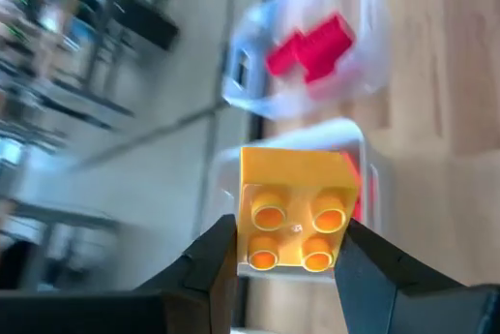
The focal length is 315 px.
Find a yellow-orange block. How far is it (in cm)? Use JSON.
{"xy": [295, 222], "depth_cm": 9.1}
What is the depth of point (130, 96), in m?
3.792
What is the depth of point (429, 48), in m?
0.322
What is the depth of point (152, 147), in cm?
294.7
